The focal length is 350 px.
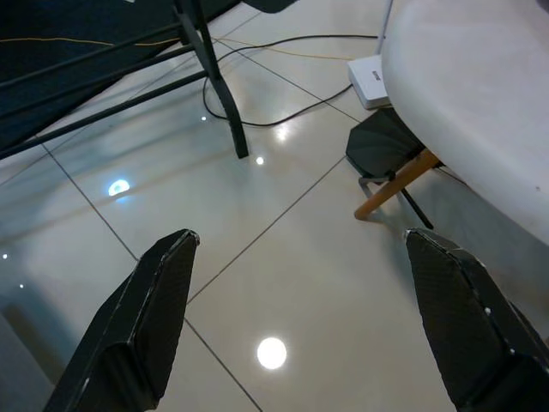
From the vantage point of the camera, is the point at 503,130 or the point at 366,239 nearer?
the point at 503,130

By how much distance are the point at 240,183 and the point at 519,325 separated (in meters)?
0.78

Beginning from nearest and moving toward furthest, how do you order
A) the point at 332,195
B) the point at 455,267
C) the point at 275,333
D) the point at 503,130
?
1. the point at 455,267
2. the point at 503,130
3. the point at 275,333
4. the point at 332,195

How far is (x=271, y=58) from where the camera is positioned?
1.03 meters

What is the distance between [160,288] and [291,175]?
2.504 feet

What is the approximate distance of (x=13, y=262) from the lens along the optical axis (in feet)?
2.56

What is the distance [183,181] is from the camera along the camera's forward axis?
0.84 meters

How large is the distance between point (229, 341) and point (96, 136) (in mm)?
654

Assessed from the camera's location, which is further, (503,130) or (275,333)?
(275,333)

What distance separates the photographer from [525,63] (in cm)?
36.7

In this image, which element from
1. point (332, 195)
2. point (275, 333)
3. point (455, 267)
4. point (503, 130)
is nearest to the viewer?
point (455, 267)

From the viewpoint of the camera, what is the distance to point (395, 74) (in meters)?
0.41

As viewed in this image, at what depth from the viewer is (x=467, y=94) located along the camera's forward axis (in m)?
0.37

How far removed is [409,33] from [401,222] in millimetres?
435

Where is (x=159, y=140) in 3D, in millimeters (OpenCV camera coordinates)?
(-307, -168, 908)

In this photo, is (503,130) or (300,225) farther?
(300,225)

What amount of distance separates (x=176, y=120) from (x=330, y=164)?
0.43 metres

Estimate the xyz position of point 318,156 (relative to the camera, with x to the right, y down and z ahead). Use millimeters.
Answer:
(101, -117, 853)

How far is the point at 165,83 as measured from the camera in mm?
1019

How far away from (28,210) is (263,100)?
64.9 centimetres

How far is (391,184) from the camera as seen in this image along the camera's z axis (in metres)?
0.63

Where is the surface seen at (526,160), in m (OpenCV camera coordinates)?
(0.227, -0.041, 0.315)

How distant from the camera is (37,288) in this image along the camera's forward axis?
0.75m
